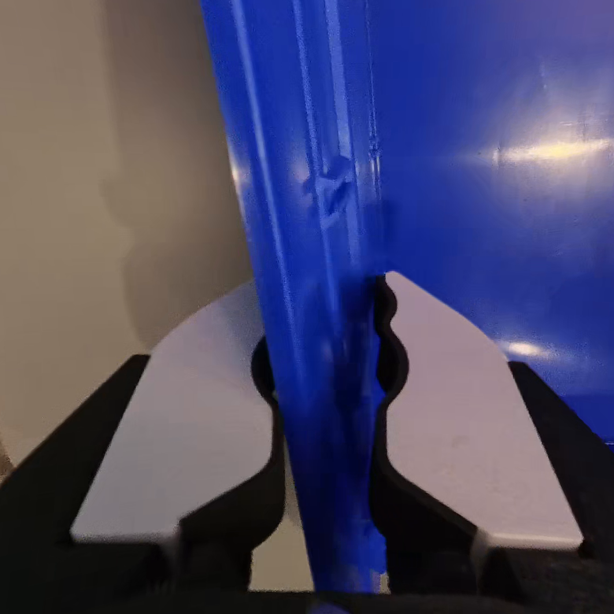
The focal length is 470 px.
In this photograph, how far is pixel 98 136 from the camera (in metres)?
0.171

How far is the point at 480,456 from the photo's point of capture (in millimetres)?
73

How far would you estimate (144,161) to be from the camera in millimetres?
172

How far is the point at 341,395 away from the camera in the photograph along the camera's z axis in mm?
112

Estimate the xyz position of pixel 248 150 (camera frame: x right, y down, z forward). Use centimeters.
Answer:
(-0.9, -2.4, 7.1)

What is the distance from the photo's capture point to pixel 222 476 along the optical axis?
0.232 feet

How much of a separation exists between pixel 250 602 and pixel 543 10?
0.162 m

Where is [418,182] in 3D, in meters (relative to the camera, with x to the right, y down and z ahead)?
(0.039, -0.043, 0.157)

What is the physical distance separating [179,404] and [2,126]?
0.151 m

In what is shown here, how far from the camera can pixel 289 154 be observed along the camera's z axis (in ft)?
0.265

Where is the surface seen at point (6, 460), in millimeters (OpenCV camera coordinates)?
(-858, 441, 1391)

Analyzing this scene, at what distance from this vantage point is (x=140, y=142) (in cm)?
17.0

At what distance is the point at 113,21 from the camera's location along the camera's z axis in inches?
6.04

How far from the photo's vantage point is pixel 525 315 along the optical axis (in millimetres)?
171
